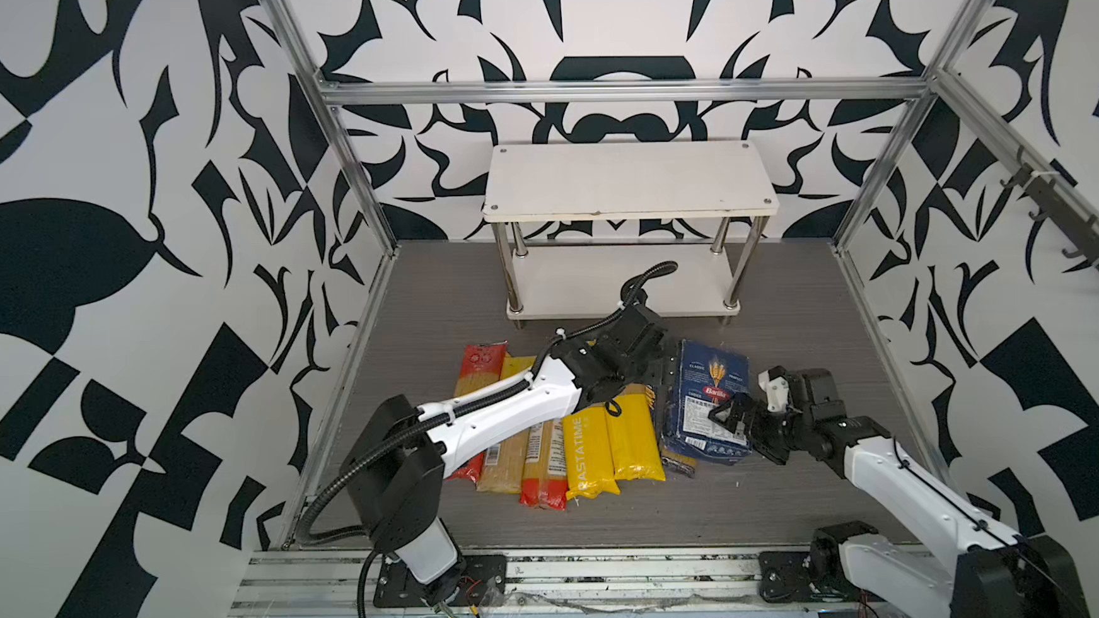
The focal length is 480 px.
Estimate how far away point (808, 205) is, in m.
1.187
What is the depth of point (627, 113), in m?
1.016
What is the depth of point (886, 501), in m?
0.549
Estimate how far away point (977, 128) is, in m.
0.808
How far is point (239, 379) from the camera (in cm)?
78.7
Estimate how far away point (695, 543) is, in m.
0.792
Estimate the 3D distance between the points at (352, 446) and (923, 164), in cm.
112.1
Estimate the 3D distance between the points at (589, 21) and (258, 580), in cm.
109.0
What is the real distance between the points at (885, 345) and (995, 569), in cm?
76.0
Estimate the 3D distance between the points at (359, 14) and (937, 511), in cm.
111.2
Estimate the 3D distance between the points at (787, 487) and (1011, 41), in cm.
83.9
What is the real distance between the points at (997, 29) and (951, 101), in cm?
11.8
